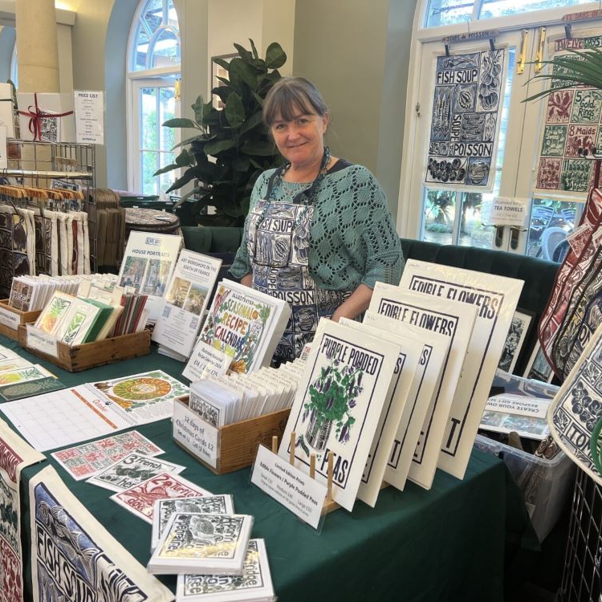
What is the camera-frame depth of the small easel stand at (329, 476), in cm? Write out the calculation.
Opposite edges: (274, 434), (332, 508)
True size across the view ≈ 16.4 cm
Size in the image = √((332 - 274)² + (508 - 434)²) = 94 px
Focal length ≈ 570 px
Distance from the camera = focal length · true size / size in the image = 570 · 16.4 / 94 = 99.4 cm
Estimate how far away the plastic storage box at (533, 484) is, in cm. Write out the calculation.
Opposite edges: (477, 434), (546, 536)
True size across the view ≈ 30.7 cm
Size in the image = √((546 - 477)² + (536 - 434)²) = 123 px
Distance from the camera = focal length · true size / size in the image = 570 · 30.7 / 123 = 142.3 cm
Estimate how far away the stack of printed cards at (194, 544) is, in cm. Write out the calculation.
Opposite edges: (156, 546), (248, 546)
True size across the view ≈ 13.7 cm
Size in the image = 248 - 156 = 92 px
Distance from the camera = focal length · true size / size in the image = 570 · 13.7 / 92 = 84.9 cm
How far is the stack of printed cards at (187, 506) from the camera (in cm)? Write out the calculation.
Opposite edges: (151, 535), (231, 496)
True size across the view ≈ 15.2 cm
Size in the image = √((231 - 151)² + (535 - 496)²) = 89 px
Distance from the camera = focal length · true size / size in the image = 570 · 15.2 / 89 = 97.3 cm
